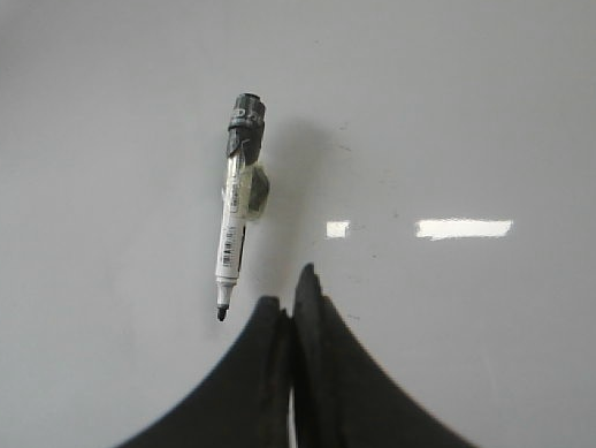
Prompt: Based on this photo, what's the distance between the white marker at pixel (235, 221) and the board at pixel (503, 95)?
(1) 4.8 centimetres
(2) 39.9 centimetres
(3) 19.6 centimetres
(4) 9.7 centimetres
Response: (3)

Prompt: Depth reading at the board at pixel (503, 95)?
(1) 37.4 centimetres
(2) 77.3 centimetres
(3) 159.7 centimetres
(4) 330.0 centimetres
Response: (1)

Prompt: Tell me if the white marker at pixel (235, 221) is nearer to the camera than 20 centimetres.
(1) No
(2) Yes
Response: (1)

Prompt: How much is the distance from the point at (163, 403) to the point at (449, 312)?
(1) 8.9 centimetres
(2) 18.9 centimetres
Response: (2)

